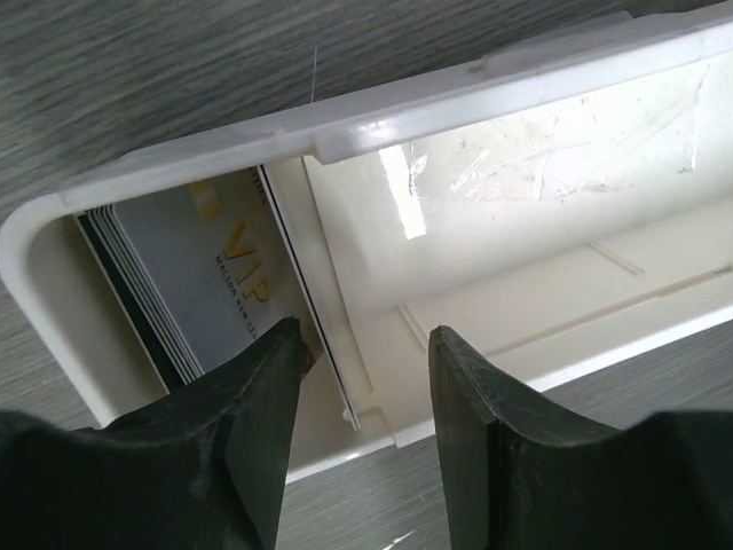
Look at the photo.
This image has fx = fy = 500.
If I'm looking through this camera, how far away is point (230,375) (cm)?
Around 9.8 centimetres.
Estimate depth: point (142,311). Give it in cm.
I'd say 12.9 centimetres.
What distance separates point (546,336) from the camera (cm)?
That's 17.2 centimetres.
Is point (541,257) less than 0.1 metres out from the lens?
Nope.
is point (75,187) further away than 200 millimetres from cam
Nope.
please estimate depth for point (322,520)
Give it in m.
Approximately 0.252 metres.
